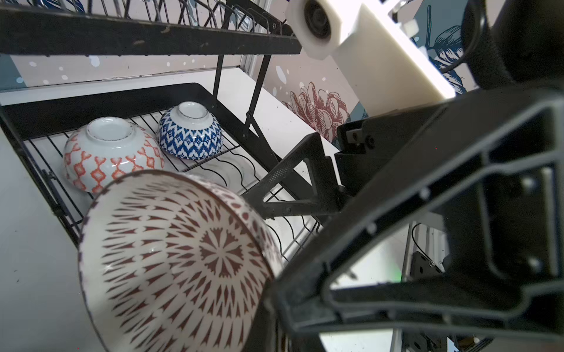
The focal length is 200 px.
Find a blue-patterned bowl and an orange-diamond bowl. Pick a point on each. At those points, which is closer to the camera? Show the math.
Blue-patterned bowl: pixel (190, 134), depth ≈ 33.1 cm
Orange-diamond bowl: pixel (110, 152), depth ≈ 25.2 cm
Comparison: 25.2 < 33.1
Answer: orange-diamond bowl
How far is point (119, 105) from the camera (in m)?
0.34
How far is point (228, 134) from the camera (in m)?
0.43
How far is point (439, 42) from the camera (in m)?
0.44
